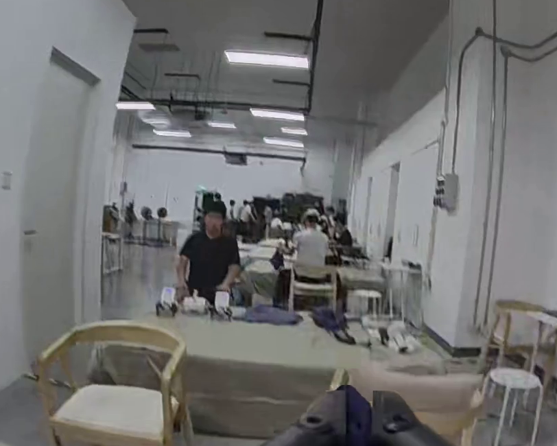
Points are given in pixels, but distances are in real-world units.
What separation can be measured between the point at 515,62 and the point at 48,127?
14.473ft

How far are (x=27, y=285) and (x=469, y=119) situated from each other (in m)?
4.30

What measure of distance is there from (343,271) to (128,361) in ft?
13.22

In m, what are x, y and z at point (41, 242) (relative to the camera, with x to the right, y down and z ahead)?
(-1.880, 0.132, 2.764)

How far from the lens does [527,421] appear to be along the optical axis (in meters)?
2.10

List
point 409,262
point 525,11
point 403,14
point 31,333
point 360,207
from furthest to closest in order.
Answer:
point 360,207 → point 403,14 → point 409,262 → point 525,11 → point 31,333

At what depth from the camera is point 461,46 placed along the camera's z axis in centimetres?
399.1

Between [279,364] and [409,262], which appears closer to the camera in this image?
[279,364]

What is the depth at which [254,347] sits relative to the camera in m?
2.23

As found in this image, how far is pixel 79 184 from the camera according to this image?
10.823 ft

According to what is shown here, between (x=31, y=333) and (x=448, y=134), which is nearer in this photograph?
(x=31, y=333)

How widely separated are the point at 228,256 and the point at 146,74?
6.72m

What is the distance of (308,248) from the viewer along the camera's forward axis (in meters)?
4.92

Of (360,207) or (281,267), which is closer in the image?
(281,267)

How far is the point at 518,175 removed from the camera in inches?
132.96

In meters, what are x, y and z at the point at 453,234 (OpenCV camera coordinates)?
(1.850, 0.114, 3.850)

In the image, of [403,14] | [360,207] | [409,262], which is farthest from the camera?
[360,207]

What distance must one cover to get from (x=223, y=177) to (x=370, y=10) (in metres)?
4.17

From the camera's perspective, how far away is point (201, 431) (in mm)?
2019

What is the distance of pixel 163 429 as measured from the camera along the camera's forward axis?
133.5cm

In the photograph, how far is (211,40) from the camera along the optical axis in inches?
325.45

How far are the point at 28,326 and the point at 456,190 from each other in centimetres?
416.8

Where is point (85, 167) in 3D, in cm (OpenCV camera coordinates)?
(-177.1, -49.9, 331.6)
